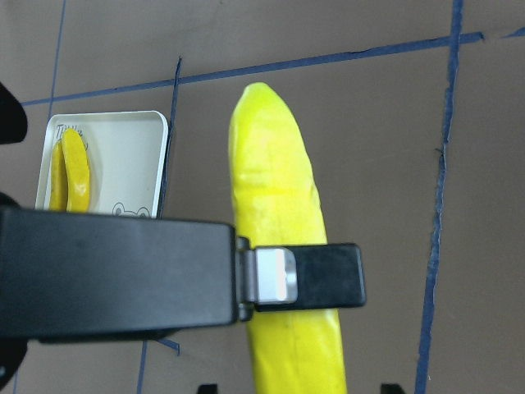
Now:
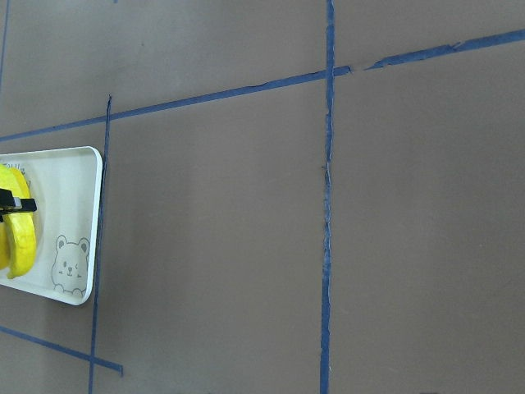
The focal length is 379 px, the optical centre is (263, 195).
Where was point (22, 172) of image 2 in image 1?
[80, 134]
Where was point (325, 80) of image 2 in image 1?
[448, 47]
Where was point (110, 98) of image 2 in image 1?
[180, 60]
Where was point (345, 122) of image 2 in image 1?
[471, 99]
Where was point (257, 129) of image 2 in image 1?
[356, 101]
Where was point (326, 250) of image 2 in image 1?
[435, 245]
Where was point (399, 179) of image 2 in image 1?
out of view
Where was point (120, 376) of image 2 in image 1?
[177, 354]
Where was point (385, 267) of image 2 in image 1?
[511, 271]
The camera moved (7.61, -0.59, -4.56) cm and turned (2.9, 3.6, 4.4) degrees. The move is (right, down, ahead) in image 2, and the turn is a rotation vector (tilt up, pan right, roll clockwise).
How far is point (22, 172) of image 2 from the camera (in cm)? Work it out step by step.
Same point in image 1: (80, 134)
Lens distortion: small
Corrected for the turn = (80, 134) rotated by (-2.9, -3.6, -4.4) degrees = (47, 167)
Shift in x = 47 - 22 = 25 px
Pixels from centre = 47 - 263 = -216 px
Depth = (focal length * move right - pixels from centre * move ahead) / shift = (379 * 7.61 - (-216) * (-4.56)) / 25 = (2884.19 - 984.96) / 25 = 1899.23 / 25 = 76.0 cm
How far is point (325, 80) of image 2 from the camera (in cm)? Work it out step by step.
Same point in image 1: (448, 47)
Lens distortion: small
Corrected for the turn = (448, 47) rotated by (-2.9, -3.6, -4.4) degrees = (406, 60)
Shift in x = 406 - 325 = 81 px
Pixels from centre = 406 - 263 = 143 px
Depth = (focal length * move right - pixels from centre * move ahead) / shift = (379 * 7.61 - 143 * (-4.56)) / 81 = (2884.19 - (-652.08)) / 81 = 3536.27 / 81 = 43.7 cm
